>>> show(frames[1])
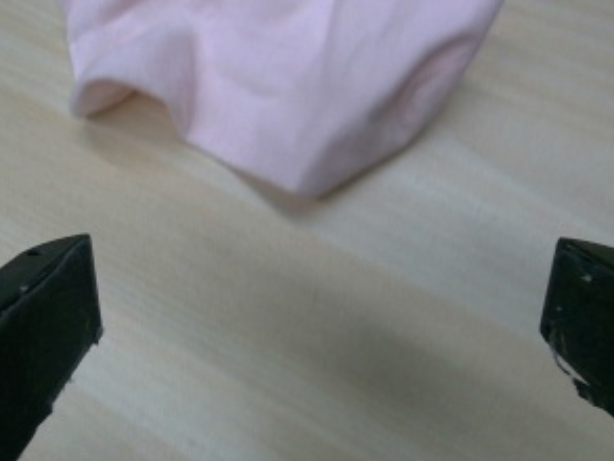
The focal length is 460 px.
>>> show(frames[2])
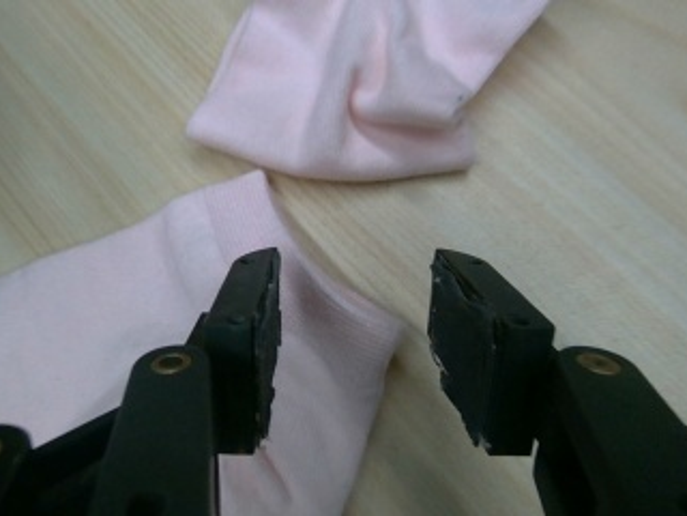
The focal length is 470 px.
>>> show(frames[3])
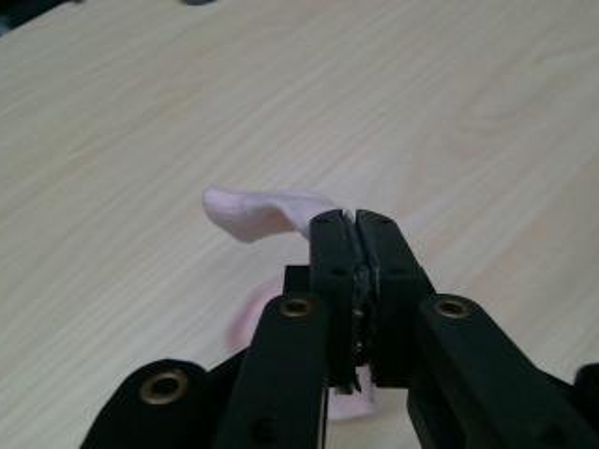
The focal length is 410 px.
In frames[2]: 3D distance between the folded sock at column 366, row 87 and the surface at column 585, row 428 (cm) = 9.6
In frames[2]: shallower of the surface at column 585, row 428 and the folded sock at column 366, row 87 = surface at column 585, row 428
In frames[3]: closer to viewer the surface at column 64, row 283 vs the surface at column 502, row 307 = surface at column 502, row 307
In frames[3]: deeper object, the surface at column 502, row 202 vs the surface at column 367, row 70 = surface at column 367, row 70
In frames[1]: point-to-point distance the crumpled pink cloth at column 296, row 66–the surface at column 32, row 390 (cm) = 14.0
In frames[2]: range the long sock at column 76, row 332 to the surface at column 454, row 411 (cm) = 10.4
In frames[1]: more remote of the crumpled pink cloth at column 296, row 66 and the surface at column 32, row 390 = crumpled pink cloth at column 296, row 66
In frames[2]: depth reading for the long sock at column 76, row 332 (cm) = 12.5
